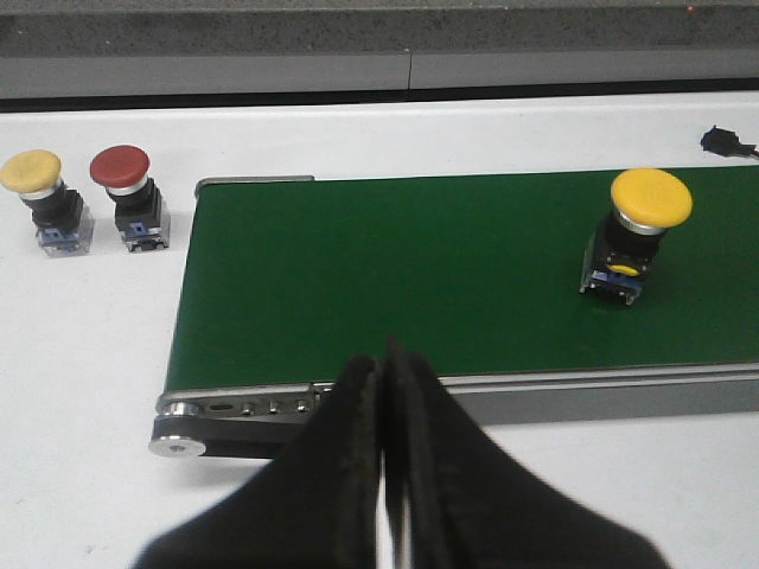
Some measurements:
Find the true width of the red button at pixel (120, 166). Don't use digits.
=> four centimetres
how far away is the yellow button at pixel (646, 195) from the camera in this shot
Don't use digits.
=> thirty centimetres
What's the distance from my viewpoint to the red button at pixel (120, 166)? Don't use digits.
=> thirty-nine centimetres
